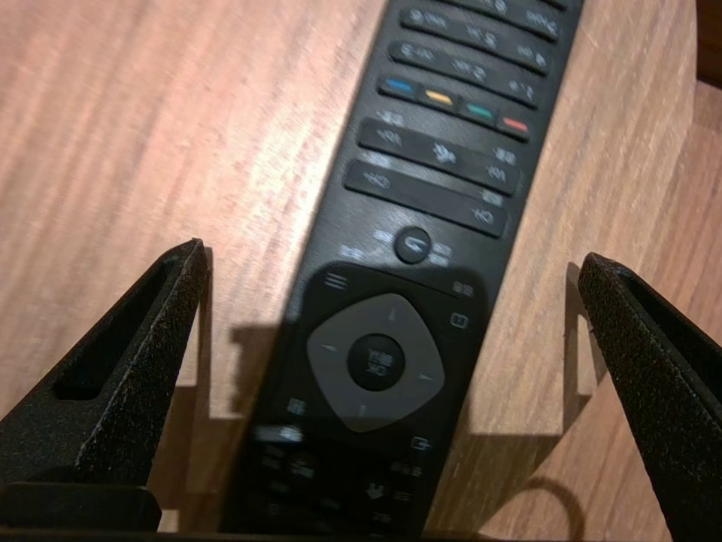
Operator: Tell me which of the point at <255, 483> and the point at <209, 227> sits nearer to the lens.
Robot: point at <255, 483>
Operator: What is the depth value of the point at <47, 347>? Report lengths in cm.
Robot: 13.4
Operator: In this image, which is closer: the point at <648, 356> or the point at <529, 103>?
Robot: point at <648, 356>
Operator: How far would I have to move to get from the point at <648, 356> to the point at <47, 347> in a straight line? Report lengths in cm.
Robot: 14.8
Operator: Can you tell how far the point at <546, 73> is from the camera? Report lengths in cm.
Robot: 12.5
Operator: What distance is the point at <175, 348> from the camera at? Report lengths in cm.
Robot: 10.2
